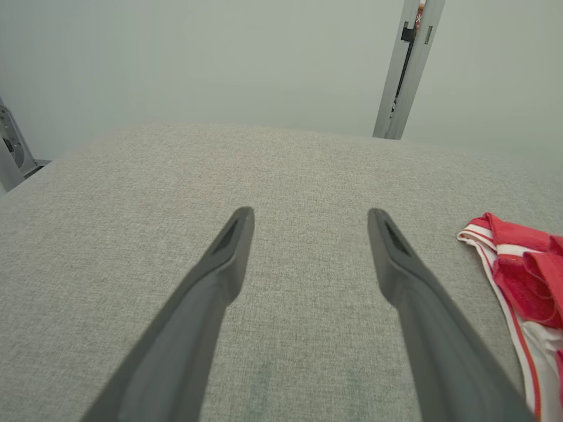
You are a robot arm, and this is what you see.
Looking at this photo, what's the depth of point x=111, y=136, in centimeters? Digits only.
39.6
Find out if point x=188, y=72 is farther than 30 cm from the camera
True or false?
true
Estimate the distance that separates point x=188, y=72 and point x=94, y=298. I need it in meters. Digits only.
0.625
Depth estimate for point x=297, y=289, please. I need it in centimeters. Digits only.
20.0
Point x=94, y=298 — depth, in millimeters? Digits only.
195
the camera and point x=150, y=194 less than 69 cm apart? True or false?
true
